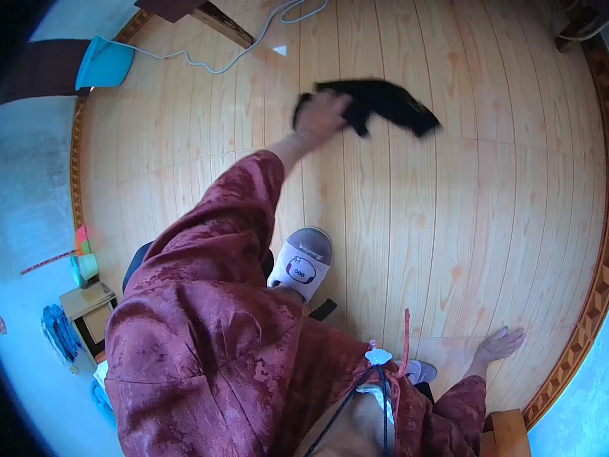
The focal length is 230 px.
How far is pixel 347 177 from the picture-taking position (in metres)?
0.499

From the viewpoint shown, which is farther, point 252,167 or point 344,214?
point 344,214

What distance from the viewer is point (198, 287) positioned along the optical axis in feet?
0.476

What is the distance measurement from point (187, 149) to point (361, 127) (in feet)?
1.824

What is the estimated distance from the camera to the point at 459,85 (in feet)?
1.141

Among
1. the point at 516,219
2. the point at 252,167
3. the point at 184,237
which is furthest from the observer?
the point at 516,219

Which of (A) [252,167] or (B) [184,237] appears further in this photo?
(A) [252,167]

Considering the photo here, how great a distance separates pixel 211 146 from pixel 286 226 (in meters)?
0.336

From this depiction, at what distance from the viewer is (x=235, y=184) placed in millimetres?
297

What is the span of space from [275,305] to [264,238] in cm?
12.5

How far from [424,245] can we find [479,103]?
0.349 m

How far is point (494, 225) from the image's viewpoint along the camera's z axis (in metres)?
0.386

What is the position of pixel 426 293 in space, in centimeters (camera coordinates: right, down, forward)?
(28.5, 15.6, 48.6)

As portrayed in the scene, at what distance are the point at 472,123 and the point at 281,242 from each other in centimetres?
53.7

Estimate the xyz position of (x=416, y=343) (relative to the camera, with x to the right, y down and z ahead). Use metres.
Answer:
(0.294, 0.314, 0.524)

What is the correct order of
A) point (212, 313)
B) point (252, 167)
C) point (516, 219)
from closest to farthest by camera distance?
point (212, 313)
point (252, 167)
point (516, 219)

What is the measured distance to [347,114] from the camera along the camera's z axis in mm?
461

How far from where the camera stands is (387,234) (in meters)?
0.493

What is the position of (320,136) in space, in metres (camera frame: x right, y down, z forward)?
(0.029, -0.183, 0.439)

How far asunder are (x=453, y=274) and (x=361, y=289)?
0.746 feet

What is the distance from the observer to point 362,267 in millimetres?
535

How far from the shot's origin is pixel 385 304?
21.05 inches

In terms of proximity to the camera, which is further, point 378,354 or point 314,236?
point 314,236
